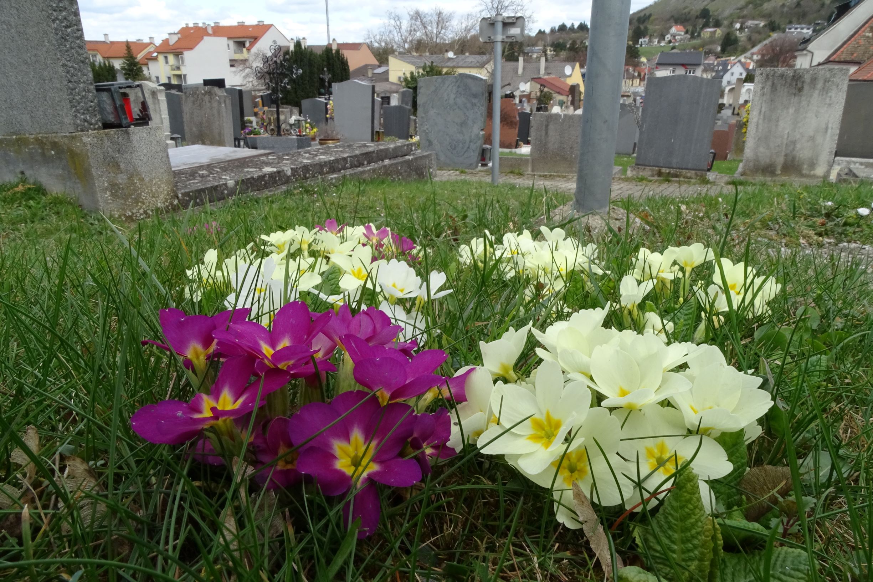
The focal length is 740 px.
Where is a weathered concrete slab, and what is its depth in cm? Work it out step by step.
Position in the image: (279, 169)
Endpoints: (176, 189), (414, 145)
Size in pixels = √((414 − 176)² + (189 − 145)²) = 242 px
Real size ≈ 155.9 cm
Distance = focal length × real size ÷ size in pixels = 740 × 155.9 ÷ 242 = 476.7 cm
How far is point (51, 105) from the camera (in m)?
3.978
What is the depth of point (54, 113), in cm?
399.0
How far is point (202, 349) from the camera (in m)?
2.052
